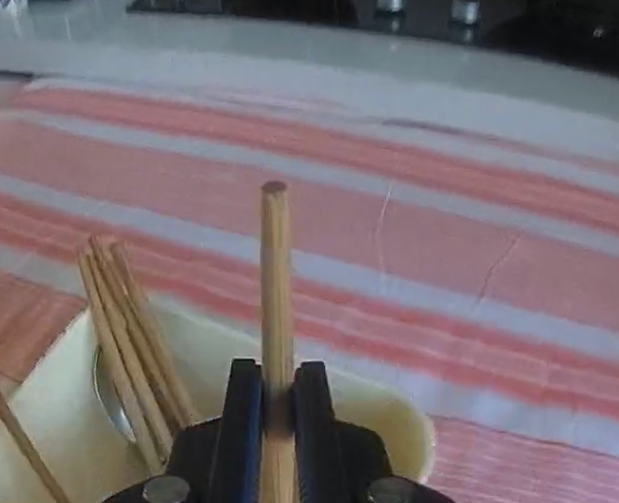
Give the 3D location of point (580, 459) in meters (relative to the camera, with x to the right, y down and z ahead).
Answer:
(0.165, 0.127, 0.312)

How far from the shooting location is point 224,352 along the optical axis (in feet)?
0.795

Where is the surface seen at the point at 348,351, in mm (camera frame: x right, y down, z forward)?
(26, 65, 379)

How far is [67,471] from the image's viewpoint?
23.8 cm

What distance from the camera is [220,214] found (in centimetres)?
47.5

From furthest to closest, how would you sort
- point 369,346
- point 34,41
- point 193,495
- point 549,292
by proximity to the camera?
1. point 34,41
2. point 549,292
3. point 369,346
4. point 193,495

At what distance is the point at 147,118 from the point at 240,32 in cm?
14.4

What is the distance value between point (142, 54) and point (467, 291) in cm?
43.0

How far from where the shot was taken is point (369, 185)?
503 millimetres

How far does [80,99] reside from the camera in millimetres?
614

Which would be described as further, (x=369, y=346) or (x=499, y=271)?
(x=499, y=271)

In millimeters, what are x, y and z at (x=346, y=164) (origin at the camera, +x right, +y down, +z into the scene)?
(34, -78, 523)

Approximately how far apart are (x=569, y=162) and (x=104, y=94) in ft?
1.655

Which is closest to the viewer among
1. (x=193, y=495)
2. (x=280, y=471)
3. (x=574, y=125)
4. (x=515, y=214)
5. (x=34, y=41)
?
(x=193, y=495)

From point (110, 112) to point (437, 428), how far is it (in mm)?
465

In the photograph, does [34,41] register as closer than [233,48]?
No

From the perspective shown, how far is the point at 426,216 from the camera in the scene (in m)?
0.473

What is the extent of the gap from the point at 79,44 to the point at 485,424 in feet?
1.922

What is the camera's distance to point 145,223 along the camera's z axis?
46.6 centimetres

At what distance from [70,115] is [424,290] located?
42.3cm

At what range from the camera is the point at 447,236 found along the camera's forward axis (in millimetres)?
457

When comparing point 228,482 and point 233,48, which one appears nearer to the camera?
point 228,482

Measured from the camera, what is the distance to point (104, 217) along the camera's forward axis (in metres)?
0.472
